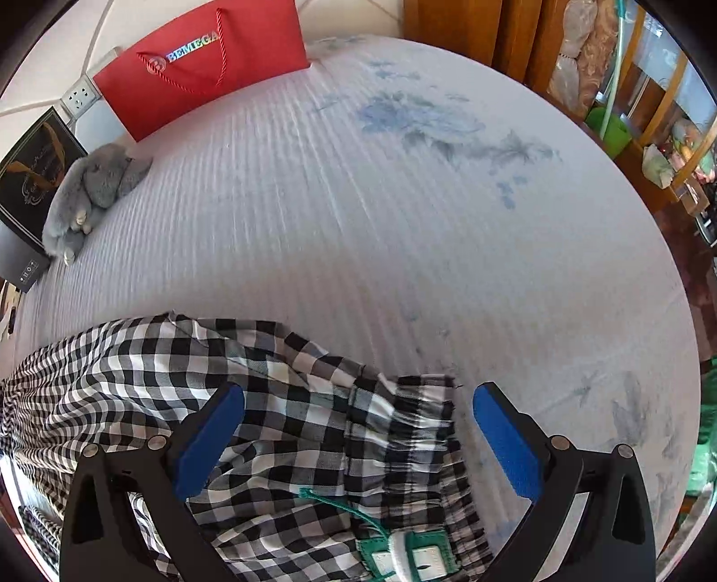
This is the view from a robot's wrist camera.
Q: Tell me the distance from the viewpoint to the spot at pixel [199, 361]. [mm]
A: 112mm
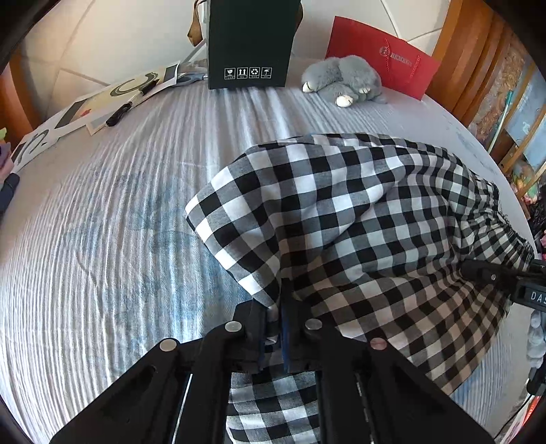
Q: Tell me the distance from the viewpoint to the spot at pixel [109, 303]. [mm]
A: 114mm
